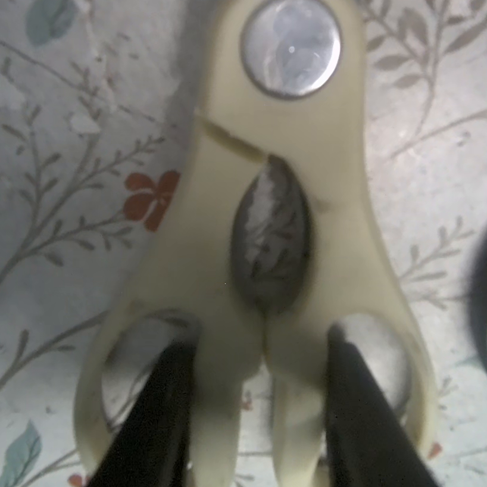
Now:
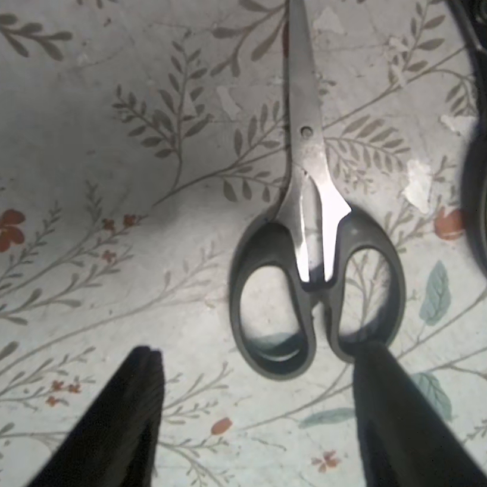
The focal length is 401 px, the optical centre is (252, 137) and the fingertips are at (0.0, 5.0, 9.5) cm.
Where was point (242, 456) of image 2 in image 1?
[448, 485]
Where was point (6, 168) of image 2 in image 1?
[167, 109]
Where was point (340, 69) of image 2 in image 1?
out of view
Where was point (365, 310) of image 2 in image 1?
out of view
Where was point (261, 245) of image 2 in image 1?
out of view
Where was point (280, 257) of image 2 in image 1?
out of view
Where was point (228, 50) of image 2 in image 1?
out of view
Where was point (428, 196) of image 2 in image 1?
out of view
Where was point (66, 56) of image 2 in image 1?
out of view
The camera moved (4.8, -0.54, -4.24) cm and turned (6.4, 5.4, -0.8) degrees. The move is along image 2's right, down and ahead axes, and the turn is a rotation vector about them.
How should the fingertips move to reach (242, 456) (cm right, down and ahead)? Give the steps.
In image 1: (448, 485)
Lens distortion: small
With the camera's turn undone = (448, 485) rotated by (-6.4, -5.4, 0.8) degrees = (416, 557)
Shift in x = 416 − 242 = 174 px
Pixels from centre = 416 − 252 = 164 px
Depth = (focal length × move right − pixels from centre × move ahead) ÷ shift = (401 × 4.8 − 164 × (-4.24)) ÷ 174 = (1924.8 − (-695.36)) ÷ 174 = 2620.16 ÷ 174 = 15.1 cm
Right of the camera ≈ -0.4 cm
Down from the camera ≈ 11.3 cm
From the fingertips = (right, down, depth) − fingertips = (-0.4, 11.3, 15.1) − (0.0, 5.0, 9.5) = (-0.4, 6.3, 5.6) cm
Between the fingers? no
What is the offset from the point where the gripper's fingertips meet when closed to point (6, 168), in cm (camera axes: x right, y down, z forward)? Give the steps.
In image 1: (167, 109)
Lens distortion: small
With the camera's turn undone = (167, 109) rotated by (-6.4, -5.4, 0.8) degrees = (127, 152)
Shift in x = 127 − 6 = 121 px
Pixels from centre = 127 − 252 = -125 px
Depth = (focal length × move right − pixels from centre × move ahead) ÷ shift = (401 × 4.8 − (-125) × (-4.24)) ÷ 121 = (1924.8 − 530) ÷ 121 = 1394.8 ÷ 121 = 11.5 cm
Right of the camera = (x − centre x) × depth ÷ focal length = (6 − 252) × 11.5 ÷ 401 = -7.1 cm
Down from the camera = (y − centre y) × depth ÷ focal length = (168 − 137) × 11.5 ÷ 401 = 0.9 cm
From the fingertips = (right, down, depth) − fingertips = (-7.1, 0.9, 11.5) − (0.0, 5.0, 9.5) = (-7.1, -4.1, 2.0) cm
Between the fingers? no
